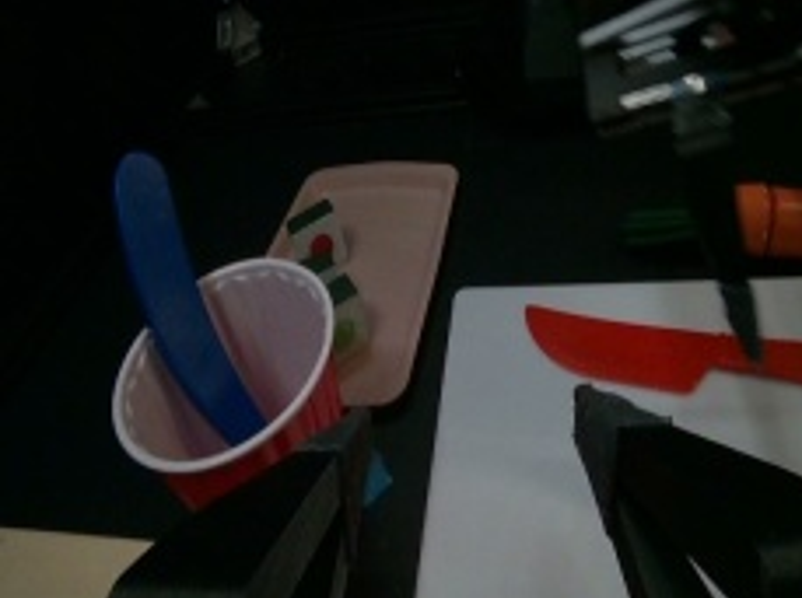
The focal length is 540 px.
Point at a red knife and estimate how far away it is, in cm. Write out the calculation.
Location: (660, 358)
Opposite edges: (690, 391), (697, 335)
Span in the image = sqrt((697 - 690)^2 + (391 - 335)^2) = 56 px
Physical span ≈ 3.1 cm
Depth = focal length * physical span / span in the image = 540 * 3.1 / 56 = 29.9 cm
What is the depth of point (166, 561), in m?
0.082
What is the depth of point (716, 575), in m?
0.083
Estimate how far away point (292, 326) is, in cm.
27.5
